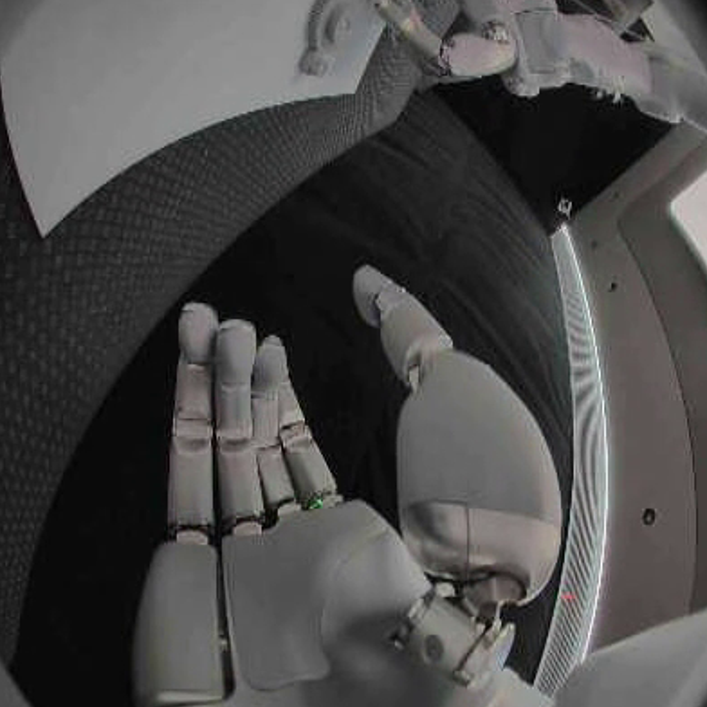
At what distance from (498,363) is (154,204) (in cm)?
124.2

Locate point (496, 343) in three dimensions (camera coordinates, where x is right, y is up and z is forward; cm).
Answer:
(70.4, 4.3, 107.8)

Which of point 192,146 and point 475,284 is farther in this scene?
point 475,284

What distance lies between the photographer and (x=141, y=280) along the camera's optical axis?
15.4 cm

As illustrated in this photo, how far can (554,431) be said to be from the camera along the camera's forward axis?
116.3 centimetres

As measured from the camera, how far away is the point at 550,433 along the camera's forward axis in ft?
3.722

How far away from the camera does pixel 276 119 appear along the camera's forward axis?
19.8 centimetres

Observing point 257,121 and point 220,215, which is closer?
point 257,121

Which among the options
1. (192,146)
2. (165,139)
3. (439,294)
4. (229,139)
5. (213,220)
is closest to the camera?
(165,139)

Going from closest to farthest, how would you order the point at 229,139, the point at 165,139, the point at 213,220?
the point at 165,139, the point at 229,139, the point at 213,220

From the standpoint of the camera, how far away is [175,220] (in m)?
0.161

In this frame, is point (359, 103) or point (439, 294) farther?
point (439, 294)

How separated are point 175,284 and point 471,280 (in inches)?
48.32

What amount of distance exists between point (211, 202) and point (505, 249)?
5.872 ft

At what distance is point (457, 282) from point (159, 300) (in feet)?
3.694

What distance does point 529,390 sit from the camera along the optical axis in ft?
3.678

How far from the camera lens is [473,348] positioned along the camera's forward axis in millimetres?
975

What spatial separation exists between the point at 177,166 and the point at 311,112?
0.184m

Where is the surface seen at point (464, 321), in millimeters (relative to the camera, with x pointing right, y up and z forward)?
(486, 113, 1003)

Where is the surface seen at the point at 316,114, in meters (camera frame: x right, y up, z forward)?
(-0.045, 0.246, 0.254)

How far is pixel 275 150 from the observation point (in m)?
0.233

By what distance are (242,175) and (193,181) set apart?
0.067 meters

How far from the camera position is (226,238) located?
254 millimetres
